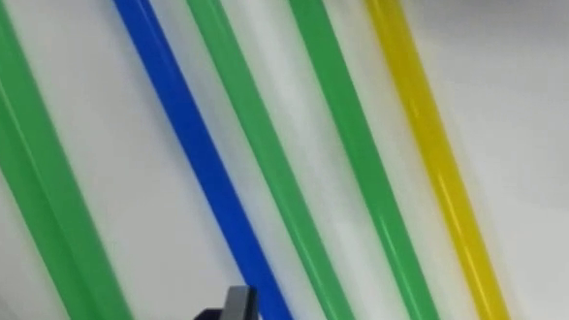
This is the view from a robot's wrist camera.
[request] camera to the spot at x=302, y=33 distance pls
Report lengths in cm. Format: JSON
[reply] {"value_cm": 17.2}
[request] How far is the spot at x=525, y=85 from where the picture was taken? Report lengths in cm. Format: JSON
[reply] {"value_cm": 16.9}
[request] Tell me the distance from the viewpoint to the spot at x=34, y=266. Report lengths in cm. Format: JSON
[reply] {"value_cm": 19.4}
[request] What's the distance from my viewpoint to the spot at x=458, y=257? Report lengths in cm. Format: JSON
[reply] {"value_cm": 18.1}
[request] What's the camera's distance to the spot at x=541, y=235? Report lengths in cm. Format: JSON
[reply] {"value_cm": 17.8}
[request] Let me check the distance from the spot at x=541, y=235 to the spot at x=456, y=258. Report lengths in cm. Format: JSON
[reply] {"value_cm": 2.4}
